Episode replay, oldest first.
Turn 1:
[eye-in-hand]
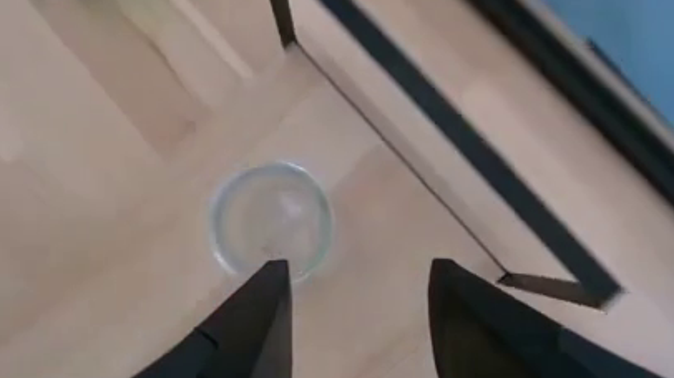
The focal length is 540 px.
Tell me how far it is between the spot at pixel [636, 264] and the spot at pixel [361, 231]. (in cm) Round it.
19
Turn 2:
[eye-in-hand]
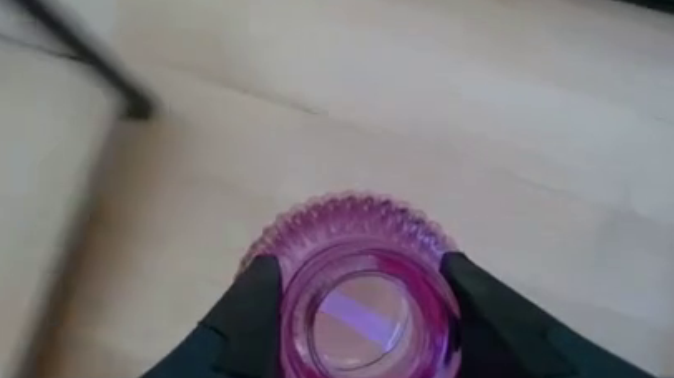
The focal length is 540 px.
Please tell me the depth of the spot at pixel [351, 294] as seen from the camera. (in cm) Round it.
10
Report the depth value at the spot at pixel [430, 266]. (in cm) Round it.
10
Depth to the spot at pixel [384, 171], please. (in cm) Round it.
27
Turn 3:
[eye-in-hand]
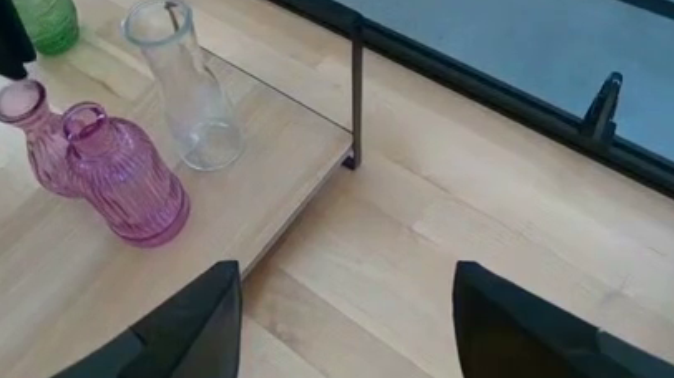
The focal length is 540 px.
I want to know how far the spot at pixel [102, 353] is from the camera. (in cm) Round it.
7
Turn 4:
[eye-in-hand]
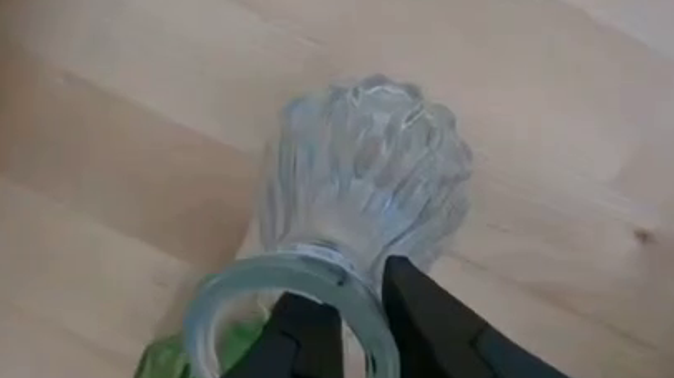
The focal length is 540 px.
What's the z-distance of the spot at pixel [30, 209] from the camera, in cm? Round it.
19
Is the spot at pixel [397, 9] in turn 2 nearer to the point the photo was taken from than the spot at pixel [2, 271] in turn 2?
no
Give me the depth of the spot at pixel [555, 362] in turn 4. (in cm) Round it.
22
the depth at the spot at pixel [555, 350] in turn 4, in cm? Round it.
22
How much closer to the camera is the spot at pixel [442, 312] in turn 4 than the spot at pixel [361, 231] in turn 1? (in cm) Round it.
26
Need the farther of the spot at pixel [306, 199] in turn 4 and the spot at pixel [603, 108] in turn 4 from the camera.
spot at pixel [603, 108] in turn 4
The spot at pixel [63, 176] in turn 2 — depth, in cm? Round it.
22
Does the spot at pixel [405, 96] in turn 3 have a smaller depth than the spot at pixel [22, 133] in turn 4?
no
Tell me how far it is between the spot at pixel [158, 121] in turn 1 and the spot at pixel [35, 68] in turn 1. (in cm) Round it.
11
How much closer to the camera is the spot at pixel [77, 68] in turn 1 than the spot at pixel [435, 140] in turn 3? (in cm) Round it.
11
